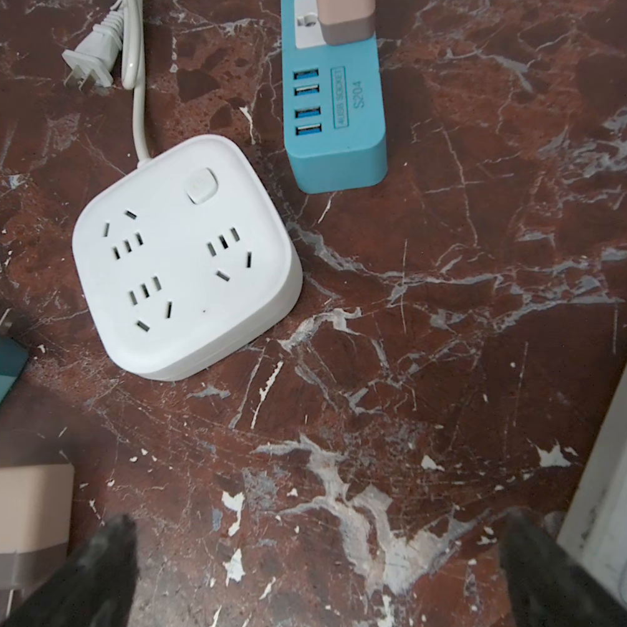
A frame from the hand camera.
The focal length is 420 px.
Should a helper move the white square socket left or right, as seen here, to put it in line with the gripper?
right
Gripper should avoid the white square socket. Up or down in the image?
down
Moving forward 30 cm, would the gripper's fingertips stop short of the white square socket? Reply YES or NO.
NO
